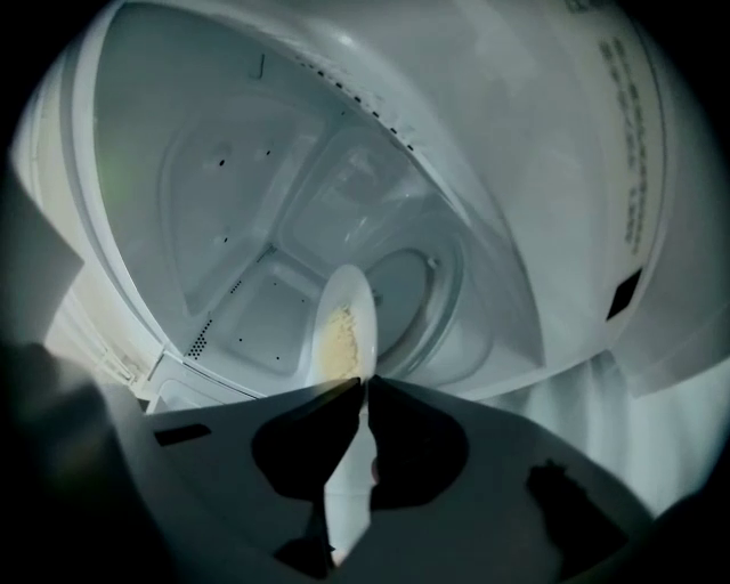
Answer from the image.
Give the range difference of the surface at (266, 348) relative to the surface at (478, 315). Give it in cm.
about 13.8 cm

What is the depth value of the surface at (468, 330), in cm?
about 10.5 cm

Say the depth of the surface at (309, 246). Give it in cm.
about 34.5 cm

How much distance separates the camera from the surface at (258, 202), in cm?
about 19.9 cm

